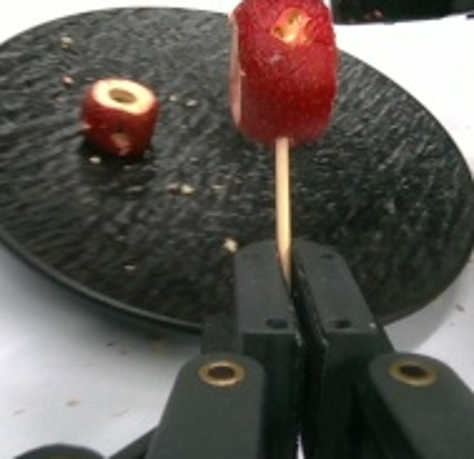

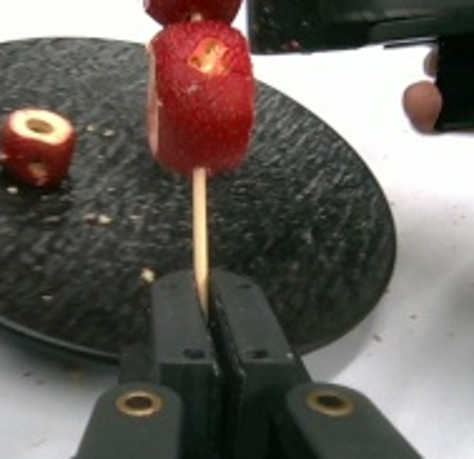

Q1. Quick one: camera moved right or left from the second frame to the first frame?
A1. left

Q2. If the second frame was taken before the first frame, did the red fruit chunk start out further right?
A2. no

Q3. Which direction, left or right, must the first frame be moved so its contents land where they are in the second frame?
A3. left

